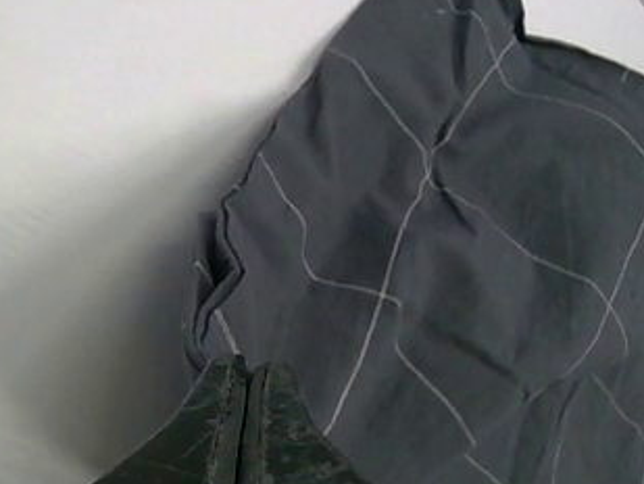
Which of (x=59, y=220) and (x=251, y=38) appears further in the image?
(x=251, y=38)

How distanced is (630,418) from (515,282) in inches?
5.92

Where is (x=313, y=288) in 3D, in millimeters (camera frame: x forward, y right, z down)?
(282, -3, 16)

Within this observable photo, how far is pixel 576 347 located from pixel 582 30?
24.3 cm

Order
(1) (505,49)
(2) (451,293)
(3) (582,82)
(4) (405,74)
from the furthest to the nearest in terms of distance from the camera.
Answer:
(3) (582,82) > (1) (505,49) > (4) (405,74) > (2) (451,293)

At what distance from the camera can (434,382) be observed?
31.2cm

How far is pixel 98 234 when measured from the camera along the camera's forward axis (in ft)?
0.760

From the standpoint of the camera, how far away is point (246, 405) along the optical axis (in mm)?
116

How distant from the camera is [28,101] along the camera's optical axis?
0.222 meters

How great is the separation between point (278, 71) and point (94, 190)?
99 millimetres

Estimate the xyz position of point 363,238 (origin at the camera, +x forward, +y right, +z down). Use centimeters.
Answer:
(30.5, 1.5, -0.1)

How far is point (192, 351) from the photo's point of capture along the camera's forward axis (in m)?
0.219

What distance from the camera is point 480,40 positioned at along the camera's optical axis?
395 millimetres

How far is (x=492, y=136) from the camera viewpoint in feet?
1.260

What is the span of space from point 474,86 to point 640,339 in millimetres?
188

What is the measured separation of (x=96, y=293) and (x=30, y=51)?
7.0 centimetres

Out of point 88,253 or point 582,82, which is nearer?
point 88,253

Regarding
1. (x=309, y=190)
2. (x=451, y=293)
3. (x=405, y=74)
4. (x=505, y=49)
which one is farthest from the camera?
(x=505, y=49)

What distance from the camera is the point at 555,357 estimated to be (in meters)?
0.379

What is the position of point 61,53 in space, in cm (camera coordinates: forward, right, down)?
(23.3, -7.5, -5.4)

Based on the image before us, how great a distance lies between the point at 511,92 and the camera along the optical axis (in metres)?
0.408

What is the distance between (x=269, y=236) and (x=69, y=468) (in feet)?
0.323

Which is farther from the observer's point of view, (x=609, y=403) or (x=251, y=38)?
(x=609, y=403)
